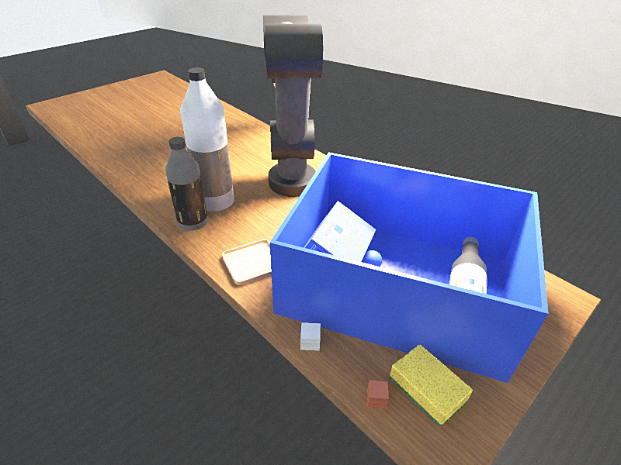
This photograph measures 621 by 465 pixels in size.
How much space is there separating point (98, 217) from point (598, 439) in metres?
2.209

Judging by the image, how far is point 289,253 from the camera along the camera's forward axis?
664mm

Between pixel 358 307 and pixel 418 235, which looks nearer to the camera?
pixel 358 307

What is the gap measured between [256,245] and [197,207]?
15.1 centimetres

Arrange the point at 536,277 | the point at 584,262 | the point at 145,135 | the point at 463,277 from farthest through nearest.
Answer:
the point at 584,262 > the point at 145,135 > the point at 463,277 > the point at 536,277

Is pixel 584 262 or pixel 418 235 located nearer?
pixel 418 235

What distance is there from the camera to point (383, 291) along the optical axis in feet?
2.113

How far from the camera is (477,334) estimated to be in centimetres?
63.3

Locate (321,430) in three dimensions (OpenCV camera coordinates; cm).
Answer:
(3.5, 61.4, 132.7)

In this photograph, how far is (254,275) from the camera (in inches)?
33.05

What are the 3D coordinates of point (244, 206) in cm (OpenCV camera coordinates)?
(-15.7, -6.2, 101.6)

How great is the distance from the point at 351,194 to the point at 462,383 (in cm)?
43.8

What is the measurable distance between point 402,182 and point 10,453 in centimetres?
136.1

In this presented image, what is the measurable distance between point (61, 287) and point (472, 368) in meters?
1.667

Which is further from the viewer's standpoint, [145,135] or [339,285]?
[145,135]

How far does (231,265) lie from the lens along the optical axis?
2.821 feet

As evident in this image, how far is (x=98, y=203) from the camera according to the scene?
7.219ft

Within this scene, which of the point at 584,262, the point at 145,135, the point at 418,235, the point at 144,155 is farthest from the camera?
the point at 584,262

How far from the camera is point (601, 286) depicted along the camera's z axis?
1.821m

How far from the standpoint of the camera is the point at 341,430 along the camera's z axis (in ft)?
4.359

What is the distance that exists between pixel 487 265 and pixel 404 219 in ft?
0.629

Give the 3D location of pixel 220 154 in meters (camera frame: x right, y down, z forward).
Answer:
(-0.194, -0.167, 0.918)

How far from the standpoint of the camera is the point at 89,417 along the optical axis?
134.5 cm
